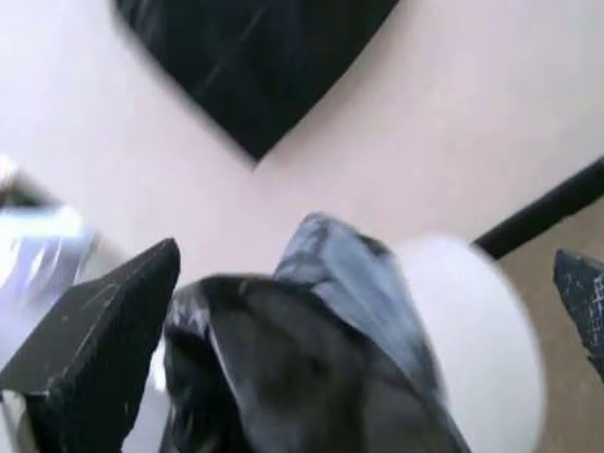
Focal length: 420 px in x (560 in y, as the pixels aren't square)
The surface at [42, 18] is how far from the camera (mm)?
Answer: I'd say 615 mm.
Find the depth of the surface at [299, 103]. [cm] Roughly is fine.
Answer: It's 59 cm away.
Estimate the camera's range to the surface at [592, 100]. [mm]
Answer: Roughly 562 mm from the viewpoint.
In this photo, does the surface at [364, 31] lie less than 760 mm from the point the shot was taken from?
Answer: Yes
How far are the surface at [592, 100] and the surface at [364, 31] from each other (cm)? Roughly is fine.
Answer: I get 33 cm.
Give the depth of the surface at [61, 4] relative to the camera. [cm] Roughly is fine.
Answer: Estimated at 60 cm.
